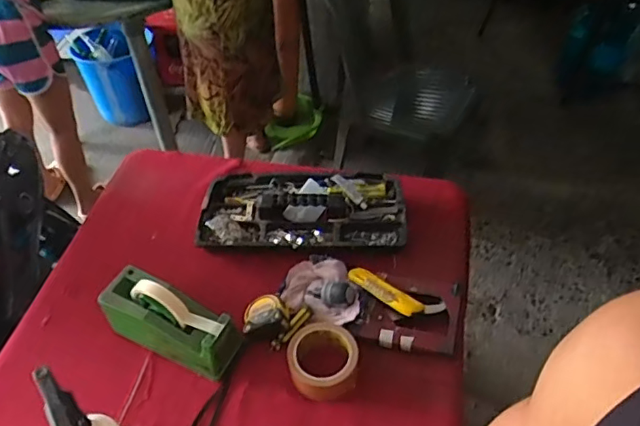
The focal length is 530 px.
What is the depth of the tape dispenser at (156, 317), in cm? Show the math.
Opposite edges: (103, 290), (234, 355)
Actual span across the line of sight ≈ 21.9 cm
Span in pixels = √((234 − 103)² + (355 − 290)²) = 146 px
Distance from the camera = focal length × actual span ÷ span in pixels = 530 × 21.9 ÷ 146 = 79.5 cm
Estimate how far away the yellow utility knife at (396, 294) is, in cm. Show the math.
Opposite edges: (348, 271), (442, 311)
Actual span across the line of sight ≈ 15.9 cm
Span in pixels = √((442 − 348)² + (311 − 271)²) = 102 px
Distance from the camera = focal length × actual span ÷ span in pixels = 530 × 15.9 ÷ 102 = 82.6 cm
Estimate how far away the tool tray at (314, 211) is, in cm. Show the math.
Opposite edges: (201, 211), (406, 211)
Actual span across the line of sight ≈ 36.9 cm
Span in pixels = 406 − 201 = 205 px
Distance from the camera = focal length × actual span ÷ span in pixels = 530 × 36.9 ÷ 205 = 95.4 cm
